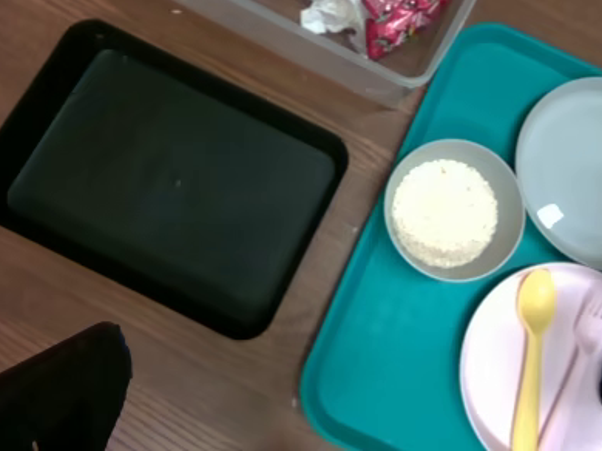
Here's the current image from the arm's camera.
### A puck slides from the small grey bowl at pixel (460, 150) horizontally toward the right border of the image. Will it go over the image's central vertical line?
no

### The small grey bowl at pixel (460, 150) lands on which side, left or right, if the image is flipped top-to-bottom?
right

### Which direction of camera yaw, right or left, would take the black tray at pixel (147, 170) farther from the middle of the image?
right

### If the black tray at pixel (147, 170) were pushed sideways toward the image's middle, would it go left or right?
right

